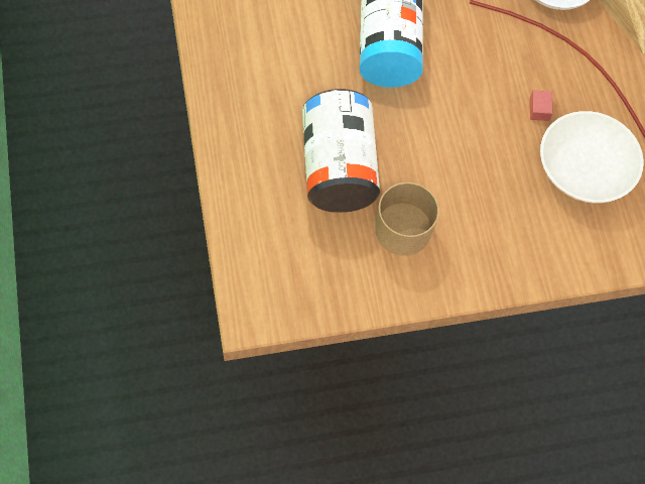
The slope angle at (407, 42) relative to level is 25°.
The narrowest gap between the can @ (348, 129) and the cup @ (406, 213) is 0.6 cm.
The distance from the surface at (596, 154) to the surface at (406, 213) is 22.3 cm.
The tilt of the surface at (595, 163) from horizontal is 0°.
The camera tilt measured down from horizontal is 66°.
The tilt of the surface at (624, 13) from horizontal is 88°.
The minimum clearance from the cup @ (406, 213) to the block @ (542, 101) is 16.9 cm.
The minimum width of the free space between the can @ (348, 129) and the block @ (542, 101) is 18.0 cm.
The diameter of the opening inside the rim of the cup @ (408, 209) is 5.8 cm.
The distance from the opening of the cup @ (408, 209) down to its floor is 4.4 cm.
